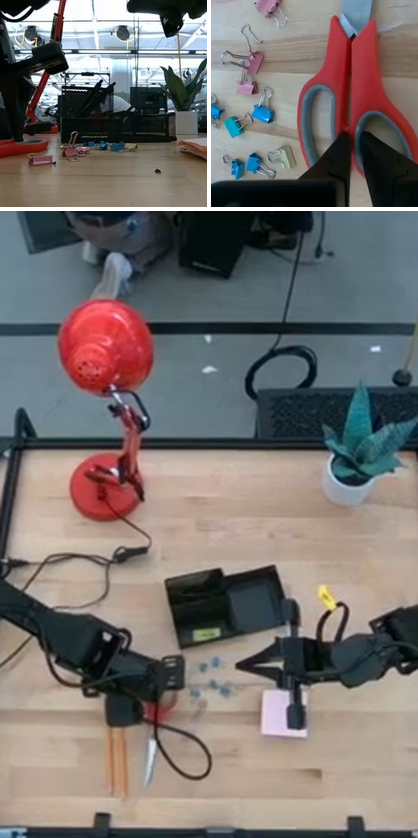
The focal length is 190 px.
### the depth at the surface at (417, 35)?
about 7.3 centimetres

### Calculate the distance from the red-handled scissors at (352, 86) to the surface at (311, 61).
about 2.5 centimetres

### dist the surface at (262, 178) to the surface at (417, 35)?
about 12.7 centimetres

### What's the depth to the red-handled scissors at (352, 86)?
about 8.7 centimetres

### Tell me the distance from the viewpoint to the surface at (409, 76).
about 7.8 centimetres

### What is the distance between the camera and the surface at (238, 144)?
about 13.3 centimetres

